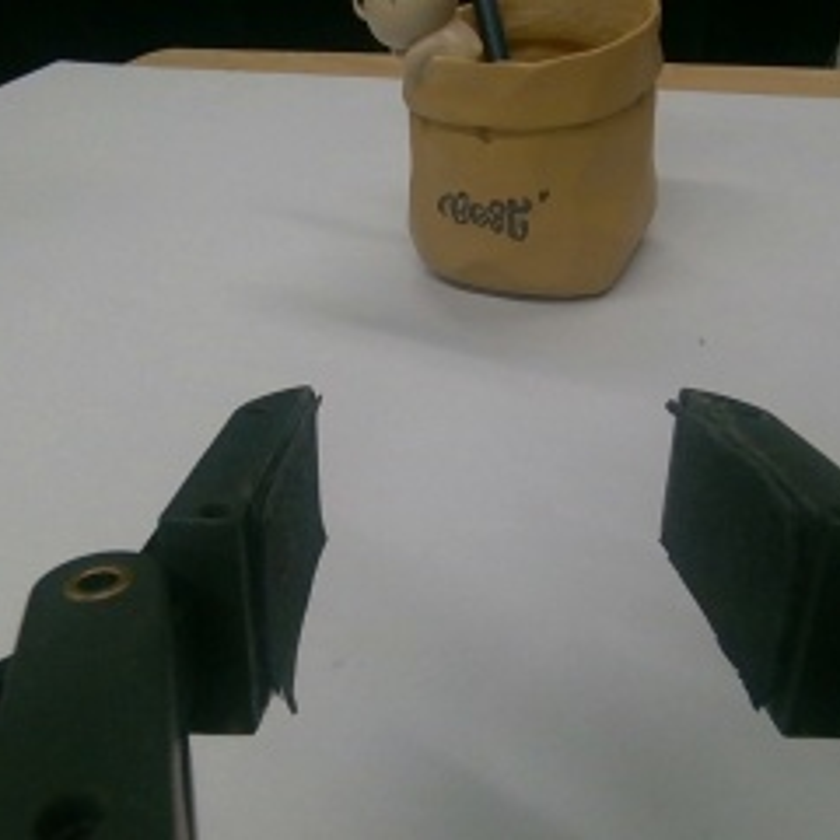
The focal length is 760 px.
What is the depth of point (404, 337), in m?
0.251
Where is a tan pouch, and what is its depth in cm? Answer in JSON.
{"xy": [530, 127], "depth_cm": 21.1}
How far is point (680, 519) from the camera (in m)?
0.100
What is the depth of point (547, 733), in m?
0.145
